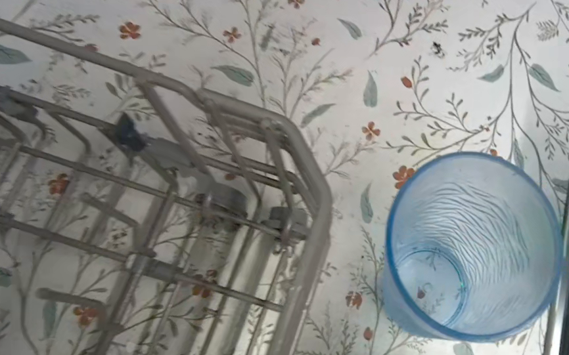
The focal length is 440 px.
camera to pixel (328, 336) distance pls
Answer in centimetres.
Around 31.0 cm.
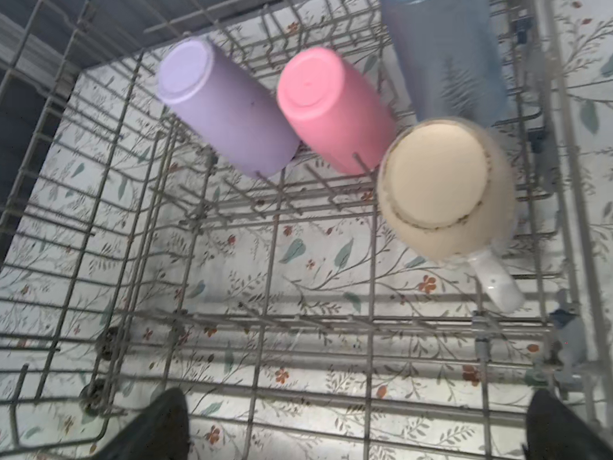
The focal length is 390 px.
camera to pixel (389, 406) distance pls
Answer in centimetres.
Around 33.8 cm.
